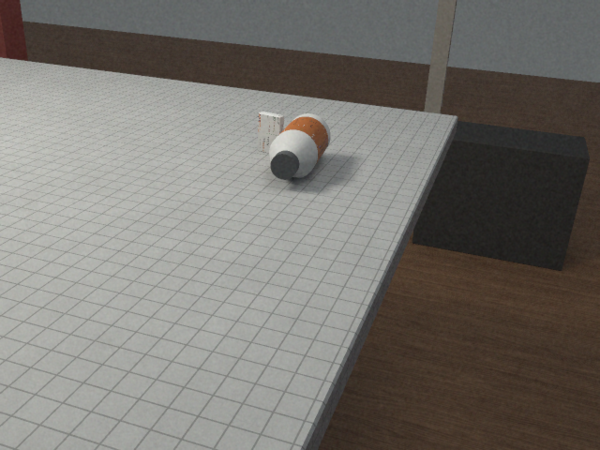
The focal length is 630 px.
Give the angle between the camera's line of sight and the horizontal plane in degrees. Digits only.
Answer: 25
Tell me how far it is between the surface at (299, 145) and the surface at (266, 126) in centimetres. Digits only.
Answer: 11.2
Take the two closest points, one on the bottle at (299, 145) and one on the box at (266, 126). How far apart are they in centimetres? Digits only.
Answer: 0.5
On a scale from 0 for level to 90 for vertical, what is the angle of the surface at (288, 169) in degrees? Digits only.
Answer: 90
